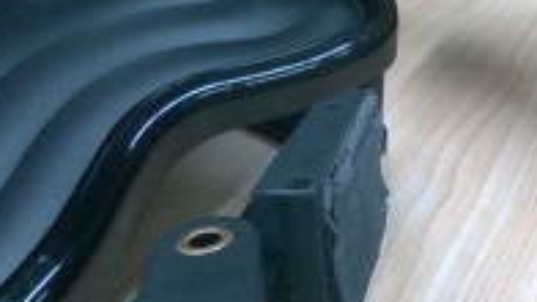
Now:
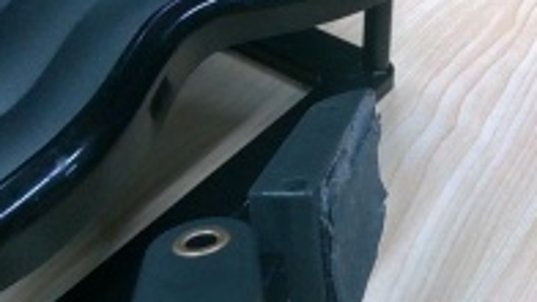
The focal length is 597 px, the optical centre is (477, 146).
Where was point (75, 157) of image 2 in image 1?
[31, 299]
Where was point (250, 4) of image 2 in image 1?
[230, 94]
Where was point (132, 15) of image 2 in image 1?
[102, 116]
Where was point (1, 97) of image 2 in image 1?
out of view
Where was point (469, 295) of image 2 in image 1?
out of view
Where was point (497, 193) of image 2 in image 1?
[498, 265]
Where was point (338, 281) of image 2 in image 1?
on the gripper
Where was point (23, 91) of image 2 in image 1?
out of view
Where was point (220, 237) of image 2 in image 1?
on the gripper
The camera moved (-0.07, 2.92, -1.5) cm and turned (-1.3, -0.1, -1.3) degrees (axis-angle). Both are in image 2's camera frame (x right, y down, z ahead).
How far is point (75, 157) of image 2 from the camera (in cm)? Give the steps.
Same point in image 1: (31, 299)
Lens distortion: small
Corrected for the turn = (31, 299) rotated by (1.3, 0.1, 1.3) degrees = (32, 274)
Parallax in y = 274 - 157 = 117 px
Pixels from centre = 274 - 146 = 128 px
Depth = (focal length × move down - pixels from centre × move ahead) / parallax = (597 × 2.92 - 128 × (-1.5)) / 117 = (1743.24 - (-192)) / 117 = 1935.24 / 117 = 16.5 cm
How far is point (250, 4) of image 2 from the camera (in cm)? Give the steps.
Same point in image 1: (230, 94)
Lens distortion: small
Corrected for the turn = (230, 94) rotated by (1.3, 0.1, 1.3) degrees = (232, 75)
Parallax in y = 75 - 4 = 71 px
Pixels from centre = 75 - 146 = -71 px
Depth = (focal length × move down - pixels from centre × move ahead) / parallax = (597 × 2.92 - (-71) × (-1.5)) / 71 = (1743.24 - 106.5) / 71 = 1636.74 / 71 = 23.1 cm
